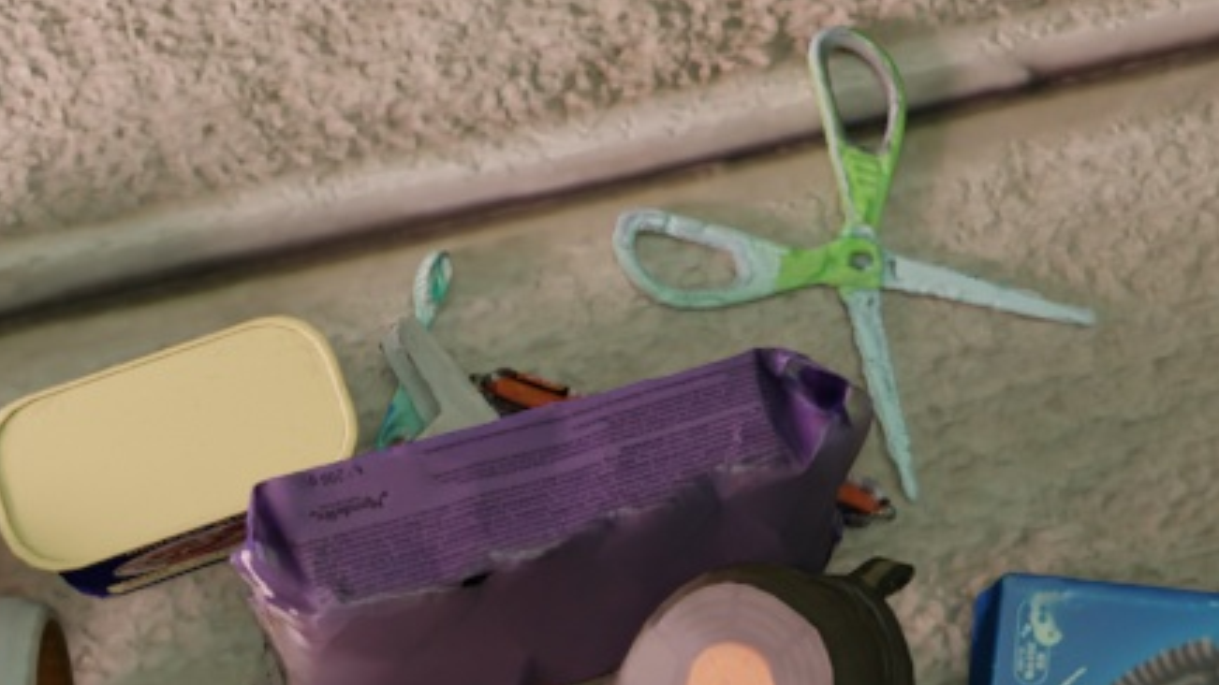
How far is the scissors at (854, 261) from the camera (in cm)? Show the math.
Edge pixels: (630, 212), (919, 498)
Actual size parallel to the image plane ≈ 14.2 cm
Size in pixels = √((919 − 630)² + (498 − 212)²) = 407 px
Focal length ≈ 2580 px
Distance from the camera = focal length × actual size / size in pixels = 2580 × 14.2 / 407 = 90.0 cm
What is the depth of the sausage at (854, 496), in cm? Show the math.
Edge pixels: (476, 378), (887, 515)
Actual size parallel to the image plane ≈ 14.9 cm
Size in pixels = √((887 − 476)² + (515 − 378)²) = 433 px
Distance from the camera = focal length × actual size / size in pixels = 2580 × 14.9 / 433 = 88.8 cm
